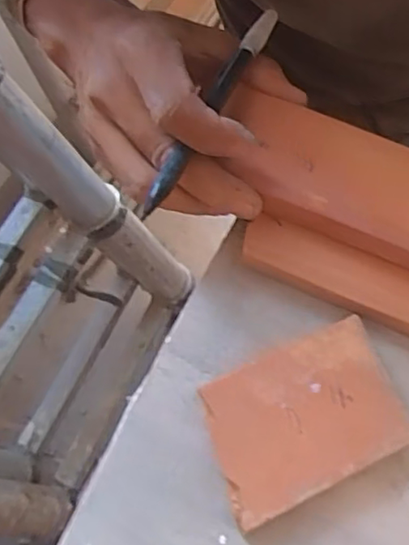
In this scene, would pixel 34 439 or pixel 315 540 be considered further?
pixel 34 439

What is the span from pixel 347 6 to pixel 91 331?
88.7cm

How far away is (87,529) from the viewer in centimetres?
29.2

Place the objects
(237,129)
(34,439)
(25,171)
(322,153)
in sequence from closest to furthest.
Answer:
(237,129) < (322,153) < (25,171) < (34,439)

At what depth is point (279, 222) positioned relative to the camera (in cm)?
30.3

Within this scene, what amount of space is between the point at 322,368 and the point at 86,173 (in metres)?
0.561

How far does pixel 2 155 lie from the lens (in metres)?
0.715

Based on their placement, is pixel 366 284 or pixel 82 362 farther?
pixel 82 362

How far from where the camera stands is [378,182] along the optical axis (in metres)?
0.292

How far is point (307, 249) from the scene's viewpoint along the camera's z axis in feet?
0.992

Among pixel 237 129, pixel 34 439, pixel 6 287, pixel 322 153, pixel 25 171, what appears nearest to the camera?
pixel 237 129

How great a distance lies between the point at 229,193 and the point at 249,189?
1.0 centimetres

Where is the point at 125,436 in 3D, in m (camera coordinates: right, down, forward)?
(-0.035, 0.075, 0.306)

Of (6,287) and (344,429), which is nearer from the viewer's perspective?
(344,429)

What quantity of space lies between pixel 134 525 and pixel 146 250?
685 mm

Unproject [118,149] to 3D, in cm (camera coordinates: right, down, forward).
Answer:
(-4.1, -6.0, 28.7)

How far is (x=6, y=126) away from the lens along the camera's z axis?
2.157 ft

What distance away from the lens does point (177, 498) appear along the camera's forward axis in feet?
0.967

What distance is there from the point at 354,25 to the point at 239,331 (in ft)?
0.656

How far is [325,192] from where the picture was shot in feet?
0.940

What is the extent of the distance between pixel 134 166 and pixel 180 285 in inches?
31.21

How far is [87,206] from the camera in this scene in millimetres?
799

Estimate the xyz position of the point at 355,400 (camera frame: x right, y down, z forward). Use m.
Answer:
(0.070, 0.058, 0.282)
